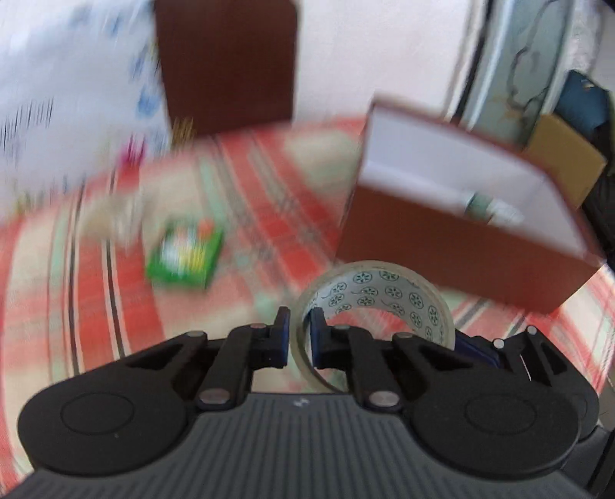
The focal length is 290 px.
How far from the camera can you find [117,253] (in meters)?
0.255

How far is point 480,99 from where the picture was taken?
0.650m

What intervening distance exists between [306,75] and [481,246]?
40.1cm

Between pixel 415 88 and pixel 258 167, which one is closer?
pixel 258 167

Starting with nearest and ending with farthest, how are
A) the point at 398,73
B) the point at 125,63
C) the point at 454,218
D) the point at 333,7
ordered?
the point at 454,218 < the point at 125,63 < the point at 333,7 < the point at 398,73

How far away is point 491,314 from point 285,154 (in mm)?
325

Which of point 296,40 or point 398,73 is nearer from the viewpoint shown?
point 296,40

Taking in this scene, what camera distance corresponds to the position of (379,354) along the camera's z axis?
82 mm

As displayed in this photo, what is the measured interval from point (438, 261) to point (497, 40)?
783 mm

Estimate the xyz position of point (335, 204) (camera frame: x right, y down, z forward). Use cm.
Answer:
(4.2, -5.1, 33.0)

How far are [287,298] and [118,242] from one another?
19.2cm

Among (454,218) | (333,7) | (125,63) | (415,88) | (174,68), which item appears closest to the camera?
(454,218)

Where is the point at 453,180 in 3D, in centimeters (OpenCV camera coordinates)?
(21.9, -9.4, 35.9)

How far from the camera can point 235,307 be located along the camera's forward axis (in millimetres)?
238

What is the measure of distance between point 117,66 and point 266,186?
0.860 feet

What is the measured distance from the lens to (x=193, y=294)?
241 millimetres

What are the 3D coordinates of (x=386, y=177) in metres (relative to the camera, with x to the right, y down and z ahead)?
(0.122, -0.098, 0.382)

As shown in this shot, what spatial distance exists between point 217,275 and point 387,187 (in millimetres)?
166

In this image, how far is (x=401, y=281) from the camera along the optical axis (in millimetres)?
151

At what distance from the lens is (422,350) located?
0.084 m

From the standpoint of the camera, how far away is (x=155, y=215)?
29.3 cm

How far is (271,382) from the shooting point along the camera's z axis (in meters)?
0.198

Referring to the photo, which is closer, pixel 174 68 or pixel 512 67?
pixel 174 68
